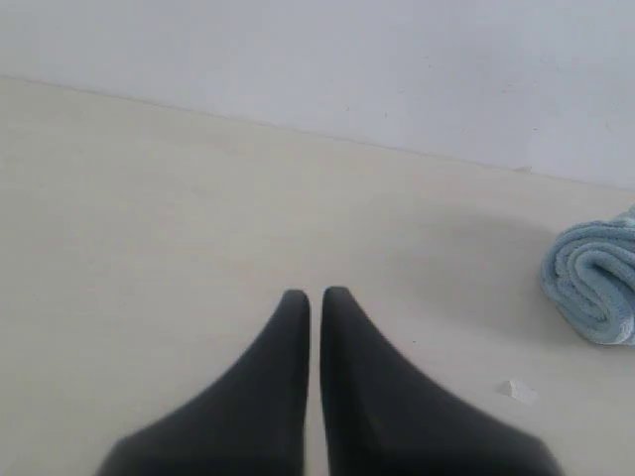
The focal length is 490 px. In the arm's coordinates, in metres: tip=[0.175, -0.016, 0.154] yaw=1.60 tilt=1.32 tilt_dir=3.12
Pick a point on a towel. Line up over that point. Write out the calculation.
Towel: at (594, 282)
Spot straight below the gripper: below the image
Offset right in the image: about 0.241 m
Offset up in the image: about 0.201 m
Image right, in the arm's axes = (cos(yaw), sin(yaw)) = (cos(1.60), sin(1.60)) = (-0.029, 1.000)
Image up, in the arm's axes = (-sin(yaw), cos(yaw)) = (-1.000, -0.029)
Move = offset right * image right + offset up * image up = 0.241 * (-0.029, 1.000) + 0.201 * (-1.000, -0.029) = (-0.208, 0.235) m
Goal = tip + move = (0.175, -0.016) + (-0.208, 0.235) = (-0.033, 0.219) m
Length of the move = sqrt((-0.208)^2 + 0.235^2) = 0.314 m
Lined up to begin with (within 0.02 m)? 0.314 >= 0.02, so no
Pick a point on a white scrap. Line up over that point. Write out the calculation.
White scrap: at (519, 390)
Spot straight below the gripper: below the image
Offset right in the image: about 0.184 m
Offset up in the image: about 0.137 m
Image right, in the arm's axes = (cos(yaw), sin(yaw)) = (cos(1.60), sin(1.60)) = (-0.029, 1.000)
Image up, in the arm's axes = (-sin(yaw), cos(yaw)) = (-1.000, -0.029)
Move = offset right * image right + offset up * image up = 0.184 * (-0.029, 1.000) + 0.137 * (-1.000, -0.029) = (-0.142, 0.180) m
Goal = tip + move = (0.175, -0.016) + (-0.142, 0.180) = (0.033, 0.164) m
Length of the move = sqrt((-0.142)^2 + 0.180^2) = 0.229 m
Lined up to begin with (within 0.02 m)? 0.229 >= 0.02, so no
